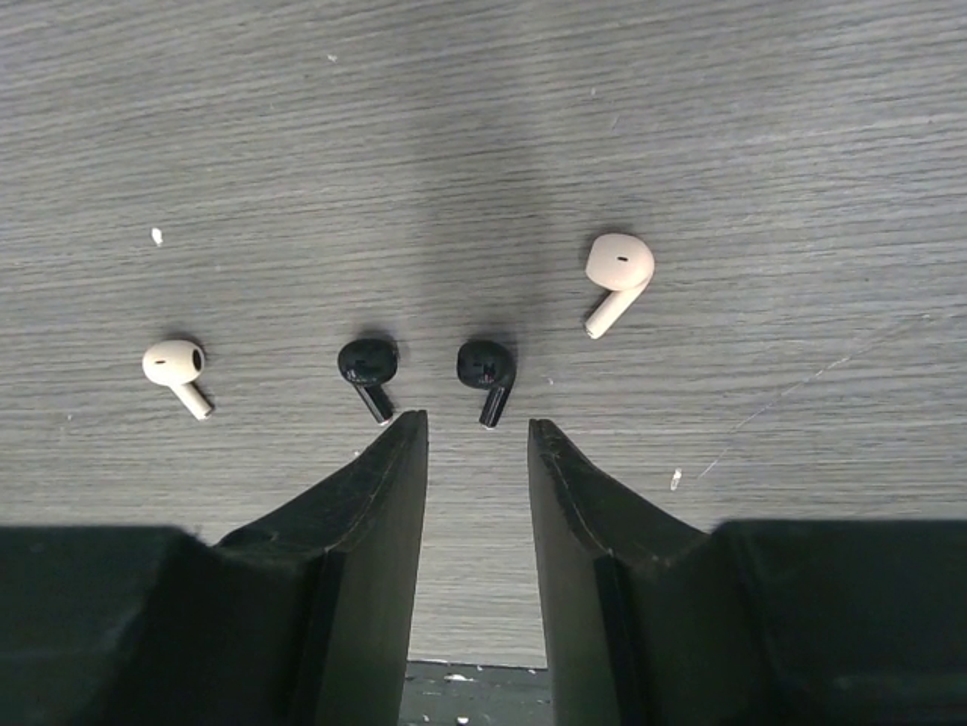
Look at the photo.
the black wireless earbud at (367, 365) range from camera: 184 millimetres
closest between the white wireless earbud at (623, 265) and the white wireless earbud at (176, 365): the white wireless earbud at (623, 265)
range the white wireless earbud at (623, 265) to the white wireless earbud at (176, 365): 146 millimetres
